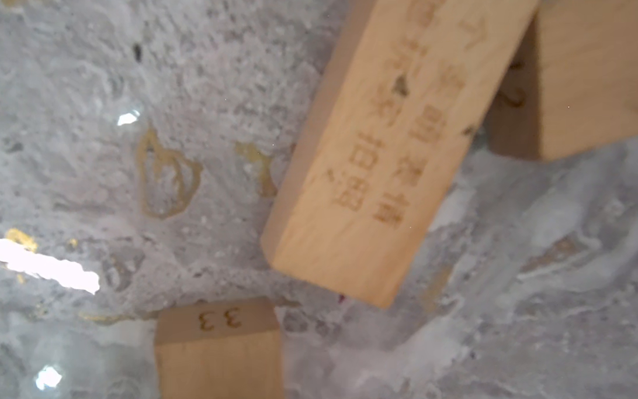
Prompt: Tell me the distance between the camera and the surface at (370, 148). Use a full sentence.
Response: From where the picture was taken, the surface at (370, 148) is about 2.8 in away.

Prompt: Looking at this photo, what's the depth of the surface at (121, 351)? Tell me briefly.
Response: The scene depth at the surface at (121, 351) is 3.1 in.

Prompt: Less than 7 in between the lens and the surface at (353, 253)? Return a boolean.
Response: True

